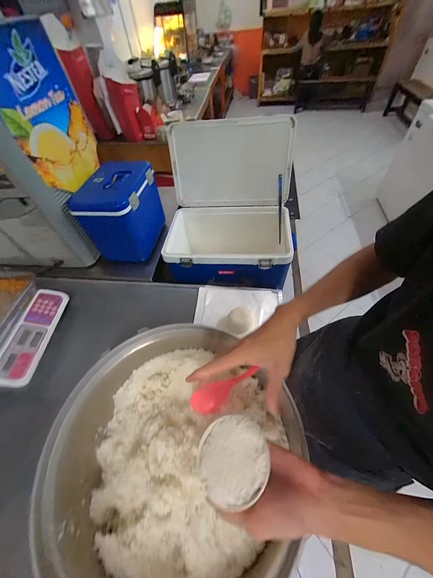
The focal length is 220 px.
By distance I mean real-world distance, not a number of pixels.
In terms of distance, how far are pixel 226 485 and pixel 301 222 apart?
233.0 centimetres

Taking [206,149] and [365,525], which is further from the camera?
[206,149]

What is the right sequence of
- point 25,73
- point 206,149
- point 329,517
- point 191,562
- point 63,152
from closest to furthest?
point 329,517, point 191,562, point 25,73, point 63,152, point 206,149

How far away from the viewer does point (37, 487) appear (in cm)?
38.0

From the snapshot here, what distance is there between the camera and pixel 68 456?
1.457ft

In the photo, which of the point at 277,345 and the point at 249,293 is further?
the point at 249,293

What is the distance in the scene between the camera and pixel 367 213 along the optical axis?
77.54 inches

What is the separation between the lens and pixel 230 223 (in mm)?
1032

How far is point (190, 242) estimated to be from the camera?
1093 millimetres

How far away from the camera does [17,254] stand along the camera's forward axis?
906 mm

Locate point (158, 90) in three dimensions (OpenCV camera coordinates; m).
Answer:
(-0.472, -1.628, 1.840)

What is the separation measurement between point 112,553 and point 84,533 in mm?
98

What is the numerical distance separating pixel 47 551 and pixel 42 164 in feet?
2.926

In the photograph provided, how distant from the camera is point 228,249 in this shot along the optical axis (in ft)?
3.666

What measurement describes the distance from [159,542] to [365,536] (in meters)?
0.365

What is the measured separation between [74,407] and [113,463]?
16.2 cm

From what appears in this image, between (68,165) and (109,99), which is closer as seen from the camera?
(68,165)

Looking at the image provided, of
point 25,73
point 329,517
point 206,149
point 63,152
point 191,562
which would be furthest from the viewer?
point 206,149

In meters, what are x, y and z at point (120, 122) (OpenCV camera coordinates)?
(-0.773, -1.334, 1.803)

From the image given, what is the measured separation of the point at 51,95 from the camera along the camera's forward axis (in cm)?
68.8

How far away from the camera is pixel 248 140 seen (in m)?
0.932

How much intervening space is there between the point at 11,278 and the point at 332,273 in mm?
1004

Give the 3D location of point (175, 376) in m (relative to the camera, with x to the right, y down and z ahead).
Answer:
(-0.103, 0.220, 0.565)
